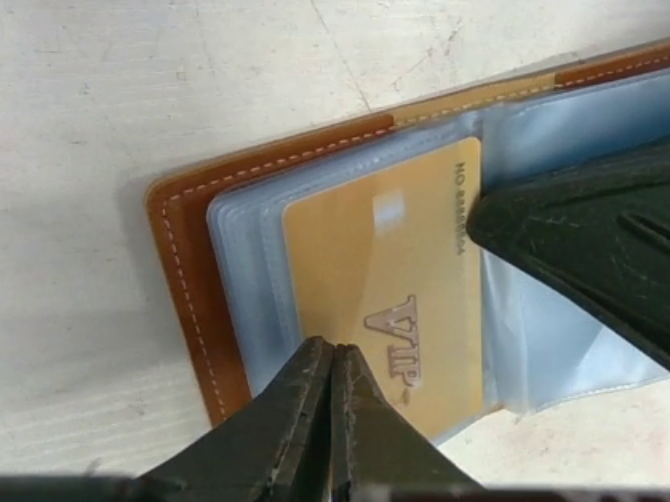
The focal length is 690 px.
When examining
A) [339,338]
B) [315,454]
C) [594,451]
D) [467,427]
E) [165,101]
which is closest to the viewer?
[315,454]

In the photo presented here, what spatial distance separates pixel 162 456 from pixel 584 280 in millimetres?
113

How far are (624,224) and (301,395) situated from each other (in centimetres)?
8.8

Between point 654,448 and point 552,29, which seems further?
point 654,448

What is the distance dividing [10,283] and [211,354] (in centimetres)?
4.5

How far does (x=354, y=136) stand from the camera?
15.6 centimetres

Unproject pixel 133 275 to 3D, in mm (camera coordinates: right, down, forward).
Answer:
(-43, 5, 150)

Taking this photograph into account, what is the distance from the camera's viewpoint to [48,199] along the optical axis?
13.6 centimetres

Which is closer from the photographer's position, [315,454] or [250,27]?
[315,454]

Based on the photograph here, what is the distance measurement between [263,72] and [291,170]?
0.021m

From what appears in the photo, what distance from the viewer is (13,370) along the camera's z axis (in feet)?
0.484

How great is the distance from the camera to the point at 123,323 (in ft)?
0.504

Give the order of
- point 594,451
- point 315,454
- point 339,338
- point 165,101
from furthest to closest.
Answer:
point 594,451 → point 339,338 → point 165,101 → point 315,454

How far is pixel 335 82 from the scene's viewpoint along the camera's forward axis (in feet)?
0.493

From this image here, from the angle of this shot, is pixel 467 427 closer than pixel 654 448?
Yes

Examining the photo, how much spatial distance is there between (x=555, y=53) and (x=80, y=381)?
13.7 centimetres

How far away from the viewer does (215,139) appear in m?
0.145

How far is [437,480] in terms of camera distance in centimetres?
7.6

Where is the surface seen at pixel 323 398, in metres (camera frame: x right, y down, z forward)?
(-0.002, 0.026, 0.119)

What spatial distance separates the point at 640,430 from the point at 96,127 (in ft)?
0.757

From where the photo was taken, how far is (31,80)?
12.6 centimetres

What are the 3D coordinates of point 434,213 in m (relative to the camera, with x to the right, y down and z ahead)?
(0.024, -0.009, 0.166)

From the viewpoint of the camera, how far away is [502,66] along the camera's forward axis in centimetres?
16.7
